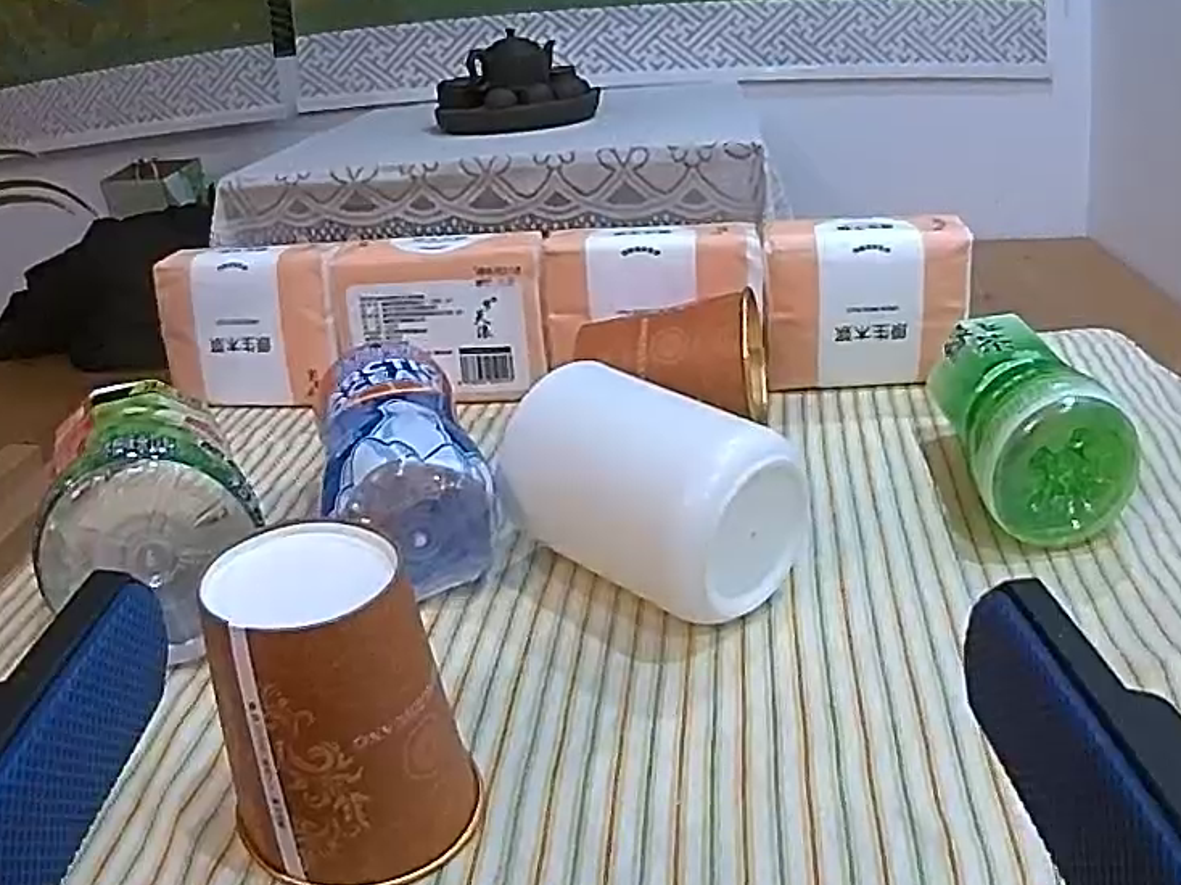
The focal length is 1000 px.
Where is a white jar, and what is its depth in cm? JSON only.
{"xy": [654, 486], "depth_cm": 31.8}
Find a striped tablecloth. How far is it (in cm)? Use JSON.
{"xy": [718, 872], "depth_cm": 22.7}
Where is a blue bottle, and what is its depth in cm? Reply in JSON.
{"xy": [404, 470], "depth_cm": 33.8}
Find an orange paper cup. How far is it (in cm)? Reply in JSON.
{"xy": [340, 736], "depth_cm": 21.9}
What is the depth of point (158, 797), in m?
0.258
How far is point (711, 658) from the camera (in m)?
0.316
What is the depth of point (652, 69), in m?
1.821
